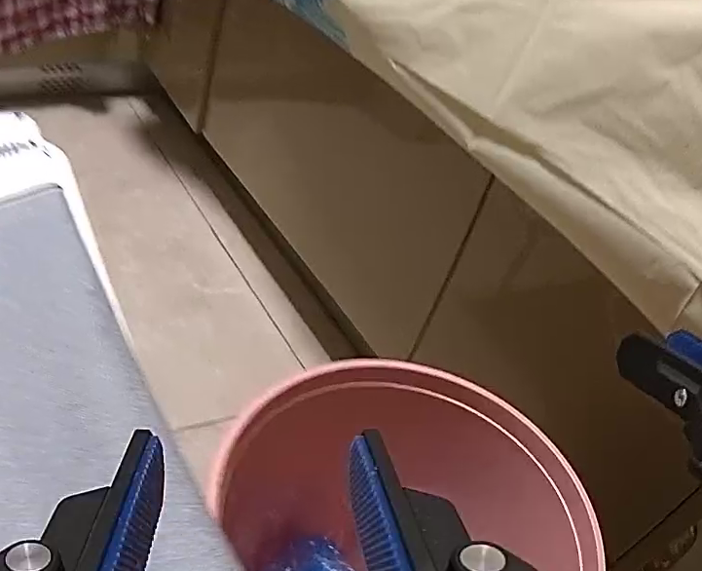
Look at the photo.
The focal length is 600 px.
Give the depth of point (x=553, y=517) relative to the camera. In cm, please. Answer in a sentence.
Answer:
In this image, the depth of point (x=553, y=517) is roughly 37.4 cm.
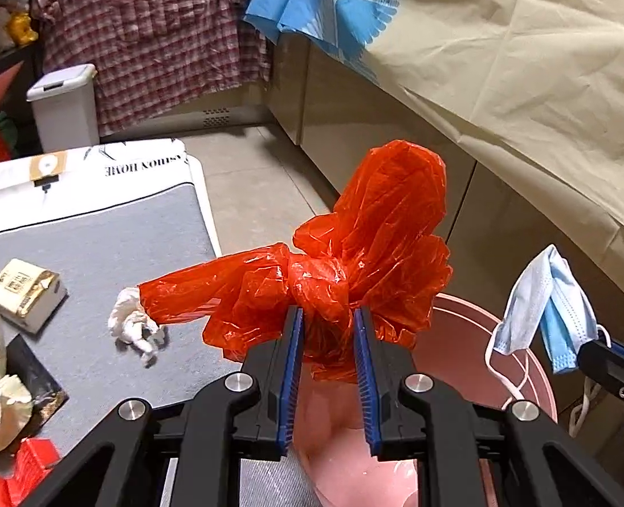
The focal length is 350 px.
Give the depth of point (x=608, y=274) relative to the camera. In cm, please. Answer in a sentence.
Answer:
In this image, the depth of point (x=608, y=274) is roughly 20.9 cm.
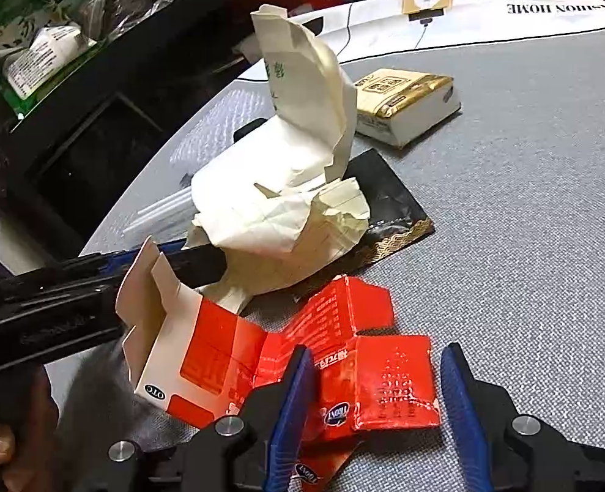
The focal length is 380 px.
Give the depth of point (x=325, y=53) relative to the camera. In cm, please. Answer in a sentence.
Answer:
In this image, the depth of point (x=325, y=53) is roughly 15.7 cm.
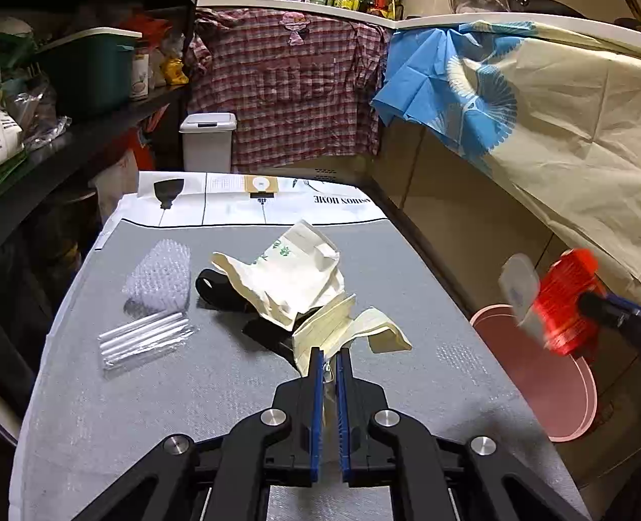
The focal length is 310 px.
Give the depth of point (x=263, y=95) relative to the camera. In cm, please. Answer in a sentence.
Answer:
In this image, the depth of point (x=263, y=95) is roughly 108.4 cm.
